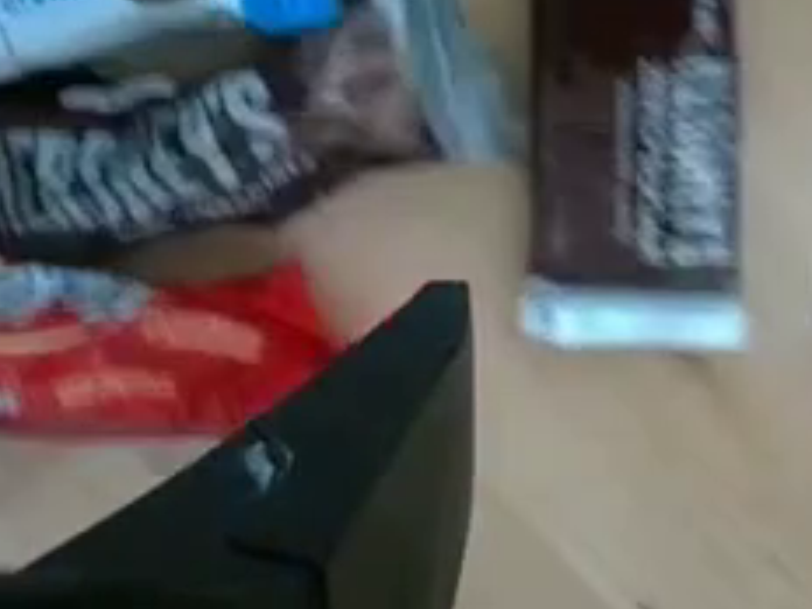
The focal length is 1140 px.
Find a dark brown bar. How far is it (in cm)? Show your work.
Location: (642, 103)
Endpoints: (530, 59), (736, 59)
Size in the image = 736 - 530 = 206 px
True size: about 2.6 cm
Depth = focal length * true size / size in the image = 1140 * 2.6 / 206 = 14.4 cm
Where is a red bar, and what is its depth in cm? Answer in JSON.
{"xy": [29, 337], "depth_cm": 15.4}
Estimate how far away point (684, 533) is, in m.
0.178
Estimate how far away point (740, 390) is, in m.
0.169
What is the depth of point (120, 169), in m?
0.149
